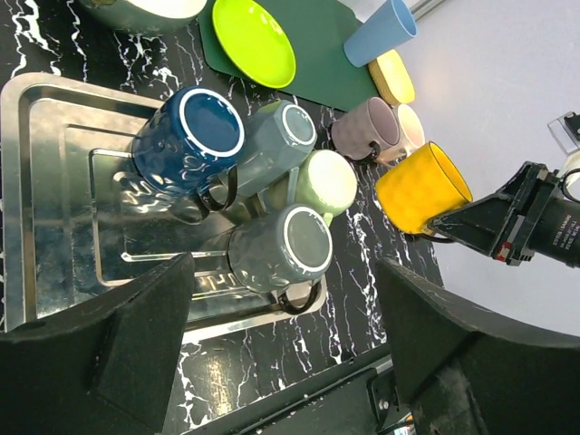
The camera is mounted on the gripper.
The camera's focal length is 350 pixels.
Across the image, toward the yellow mug located at (x=423, y=188), which way does the dark blue mug located at (x=190, y=142) need to go? Left or right? -> right
What displacement of the metal tray located at (x=87, y=227), in camera-frame left/right, up/down and forward/back, would make it coincide with the yellow mug located at (x=423, y=188)? Measure in inches. Roughly is fine. -> right 13, up 2, forward 3
would the gripper's fingertips end up short of the dark blue mug located at (x=190, y=142) after going 12 inches forward? -> no
In the image, should the metal tray located at (x=87, y=227) move up or down to reach the dark blue mug located at (x=190, y=142)? -> up
